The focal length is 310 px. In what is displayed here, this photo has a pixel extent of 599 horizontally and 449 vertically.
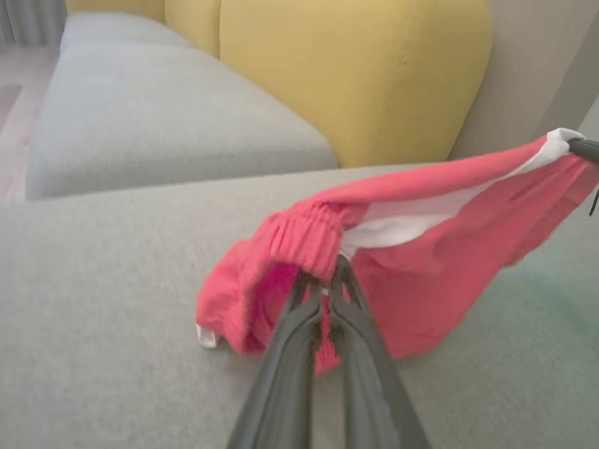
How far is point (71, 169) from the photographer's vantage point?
0.47 metres

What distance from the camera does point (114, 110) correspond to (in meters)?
0.58

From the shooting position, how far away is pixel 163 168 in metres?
0.52

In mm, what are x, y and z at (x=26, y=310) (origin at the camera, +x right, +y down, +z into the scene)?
(-181, 57, 207)

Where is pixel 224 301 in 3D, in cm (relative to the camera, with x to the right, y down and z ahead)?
(-4.0, 4.2, 16.6)

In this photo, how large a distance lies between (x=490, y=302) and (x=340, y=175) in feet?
0.88

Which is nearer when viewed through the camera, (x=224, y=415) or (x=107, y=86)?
(x=224, y=415)

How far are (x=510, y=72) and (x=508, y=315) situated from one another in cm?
66.6

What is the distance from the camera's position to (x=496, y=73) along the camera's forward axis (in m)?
0.69

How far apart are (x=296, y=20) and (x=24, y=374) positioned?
93.2cm

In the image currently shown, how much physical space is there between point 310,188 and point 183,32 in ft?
6.41

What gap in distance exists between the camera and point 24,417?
0.508 feet

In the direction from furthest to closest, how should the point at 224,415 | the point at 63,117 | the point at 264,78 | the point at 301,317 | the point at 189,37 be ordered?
the point at 189,37 > the point at 264,78 > the point at 63,117 > the point at 224,415 > the point at 301,317

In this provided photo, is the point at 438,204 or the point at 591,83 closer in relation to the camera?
the point at 438,204

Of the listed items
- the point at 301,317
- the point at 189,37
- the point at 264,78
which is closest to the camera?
the point at 301,317

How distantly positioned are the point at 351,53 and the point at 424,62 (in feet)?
0.54

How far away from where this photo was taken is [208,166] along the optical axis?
1.823ft

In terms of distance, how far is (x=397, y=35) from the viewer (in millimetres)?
575

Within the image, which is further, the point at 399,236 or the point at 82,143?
the point at 82,143

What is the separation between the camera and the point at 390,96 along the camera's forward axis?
0.62 metres

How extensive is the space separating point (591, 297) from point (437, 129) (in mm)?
513

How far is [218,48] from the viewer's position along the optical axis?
4.661 ft

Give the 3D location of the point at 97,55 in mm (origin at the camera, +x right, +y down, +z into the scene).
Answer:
(-598, -504, 948)
